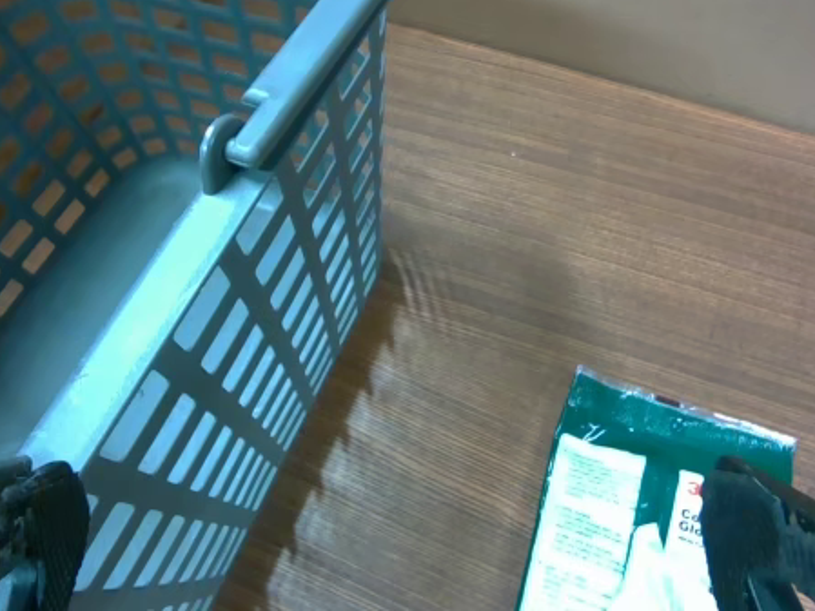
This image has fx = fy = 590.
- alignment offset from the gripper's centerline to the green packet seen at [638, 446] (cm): 15.1 to the right, 17.7 down
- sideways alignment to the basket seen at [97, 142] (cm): 21.7 to the left
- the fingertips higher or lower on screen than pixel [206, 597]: higher
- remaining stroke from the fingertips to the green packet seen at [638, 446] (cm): 21.3
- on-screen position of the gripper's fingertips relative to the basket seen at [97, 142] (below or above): below
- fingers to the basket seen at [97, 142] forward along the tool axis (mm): 358
